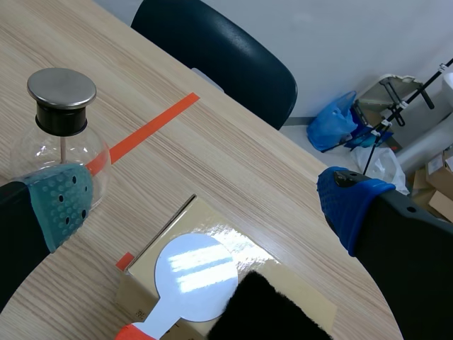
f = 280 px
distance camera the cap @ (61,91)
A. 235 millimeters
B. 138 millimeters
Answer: A
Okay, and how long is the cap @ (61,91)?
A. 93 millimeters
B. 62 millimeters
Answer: B
